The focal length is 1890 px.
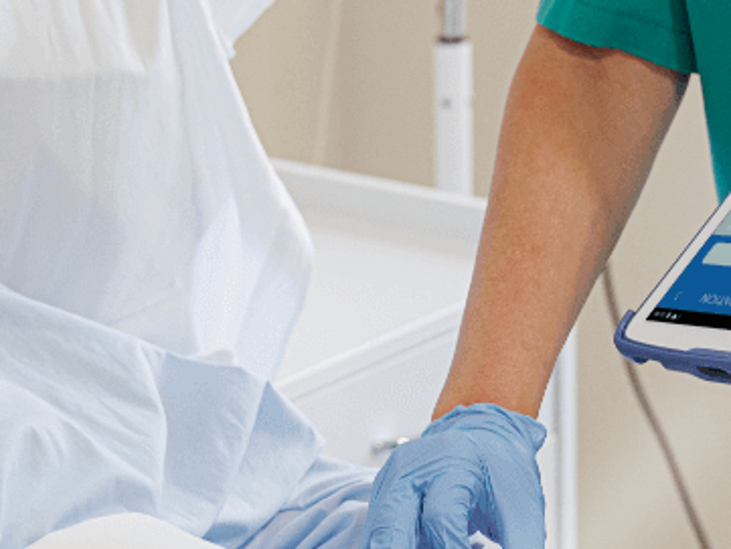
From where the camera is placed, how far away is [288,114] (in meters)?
2.52

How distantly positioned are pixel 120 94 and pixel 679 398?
1.14 m

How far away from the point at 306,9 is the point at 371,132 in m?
0.20

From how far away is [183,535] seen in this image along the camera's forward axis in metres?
1.19

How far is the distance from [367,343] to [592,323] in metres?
0.86

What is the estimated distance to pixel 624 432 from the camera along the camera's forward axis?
253 cm

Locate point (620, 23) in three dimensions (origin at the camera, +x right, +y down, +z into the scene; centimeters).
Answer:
(15, -15, 110)

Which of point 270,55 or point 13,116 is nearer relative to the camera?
point 13,116

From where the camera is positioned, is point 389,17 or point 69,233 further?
point 389,17

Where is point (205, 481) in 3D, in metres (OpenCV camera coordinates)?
(-0.12, 0.15, 1.42)

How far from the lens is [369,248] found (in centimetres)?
198

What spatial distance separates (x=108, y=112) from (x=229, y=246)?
0.17 metres

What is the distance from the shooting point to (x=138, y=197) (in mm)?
1534

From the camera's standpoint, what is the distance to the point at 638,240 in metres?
2.40

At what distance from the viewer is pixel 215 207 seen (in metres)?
1.59

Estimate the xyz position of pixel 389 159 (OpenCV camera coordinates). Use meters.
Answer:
(0.03, -0.16, 2.61)

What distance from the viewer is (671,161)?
2.34 meters

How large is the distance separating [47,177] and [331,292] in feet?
1.40

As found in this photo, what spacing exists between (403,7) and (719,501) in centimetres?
78

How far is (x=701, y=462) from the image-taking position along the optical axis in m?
2.45
